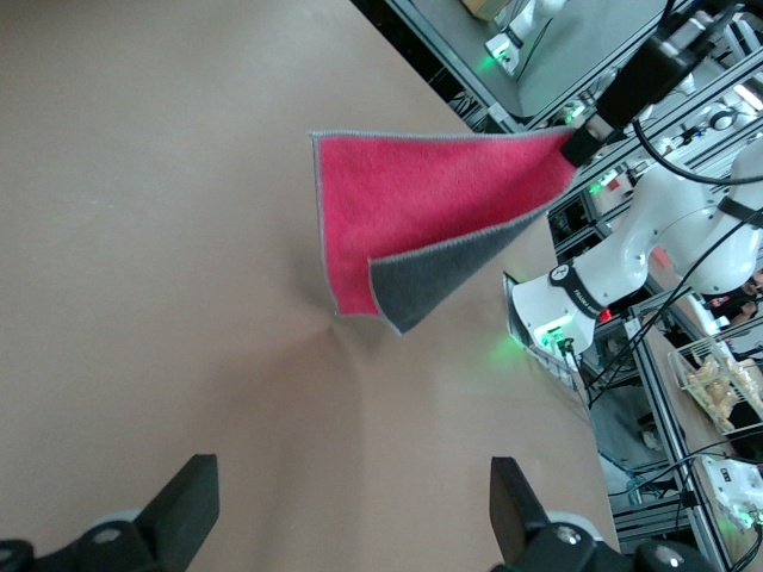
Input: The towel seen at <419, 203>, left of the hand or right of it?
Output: right
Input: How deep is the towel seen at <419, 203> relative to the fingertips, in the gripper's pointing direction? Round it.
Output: 26 cm
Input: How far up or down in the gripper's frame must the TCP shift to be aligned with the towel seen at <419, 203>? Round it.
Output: up: 12 cm
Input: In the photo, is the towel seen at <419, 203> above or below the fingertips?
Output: above
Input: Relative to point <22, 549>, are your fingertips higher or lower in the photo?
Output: higher
